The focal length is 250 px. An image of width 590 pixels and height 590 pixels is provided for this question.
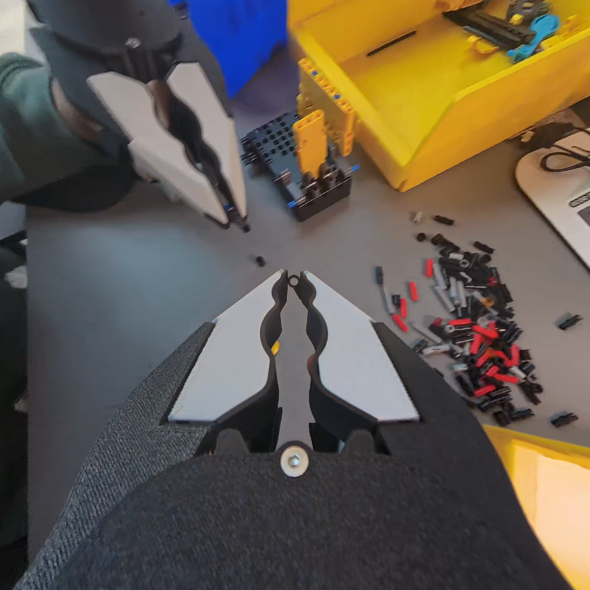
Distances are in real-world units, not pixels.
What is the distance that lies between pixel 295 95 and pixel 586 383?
383 millimetres

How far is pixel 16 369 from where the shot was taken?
23.7 centimetres

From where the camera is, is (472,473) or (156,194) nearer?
(472,473)

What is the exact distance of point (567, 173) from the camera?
0.747 feet

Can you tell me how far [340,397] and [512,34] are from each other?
41.8cm

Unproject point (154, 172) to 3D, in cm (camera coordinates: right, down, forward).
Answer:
(-8.1, -7.1, 14.8)

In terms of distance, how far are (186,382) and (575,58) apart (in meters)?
0.299

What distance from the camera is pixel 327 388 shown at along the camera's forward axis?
0.071 m

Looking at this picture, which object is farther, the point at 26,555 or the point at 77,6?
the point at 26,555

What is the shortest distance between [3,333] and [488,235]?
449 mm

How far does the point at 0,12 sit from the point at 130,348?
859 mm

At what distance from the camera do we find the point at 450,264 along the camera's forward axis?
21.6 centimetres

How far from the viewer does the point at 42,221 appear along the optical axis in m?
0.282

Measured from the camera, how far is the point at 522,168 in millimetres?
234

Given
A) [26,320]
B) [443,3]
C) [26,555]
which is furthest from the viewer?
[443,3]

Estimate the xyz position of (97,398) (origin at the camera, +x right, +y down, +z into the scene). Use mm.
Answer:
(-171, 90, 221)

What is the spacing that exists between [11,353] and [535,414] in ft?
1.462

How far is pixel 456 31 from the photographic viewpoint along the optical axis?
0.292 m

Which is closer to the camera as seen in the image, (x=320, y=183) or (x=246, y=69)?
(x=320, y=183)

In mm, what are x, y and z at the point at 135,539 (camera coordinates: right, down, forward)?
(-26, 40, 41)

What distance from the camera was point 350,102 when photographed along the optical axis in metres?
0.219

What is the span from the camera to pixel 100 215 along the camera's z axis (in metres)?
0.276

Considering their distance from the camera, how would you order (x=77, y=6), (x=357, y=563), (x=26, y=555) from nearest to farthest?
1. (x=357, y=563)
2. (x=77, y=6)
3. (x=26, y=555)
